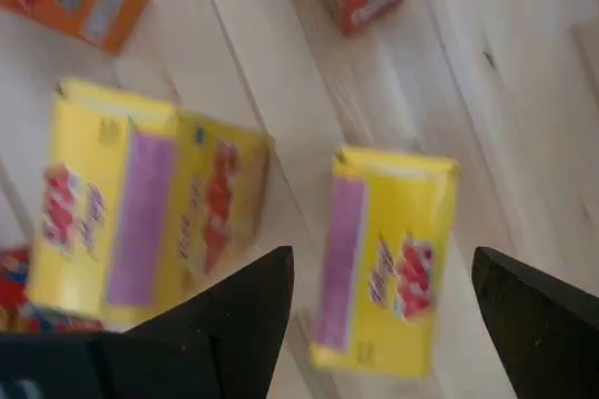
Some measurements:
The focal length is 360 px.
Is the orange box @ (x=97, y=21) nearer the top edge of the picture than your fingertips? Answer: yes
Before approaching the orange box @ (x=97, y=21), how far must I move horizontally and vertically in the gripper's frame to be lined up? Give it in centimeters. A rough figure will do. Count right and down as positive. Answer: -14, -8
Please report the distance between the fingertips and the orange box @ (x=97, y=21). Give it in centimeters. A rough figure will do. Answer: 20
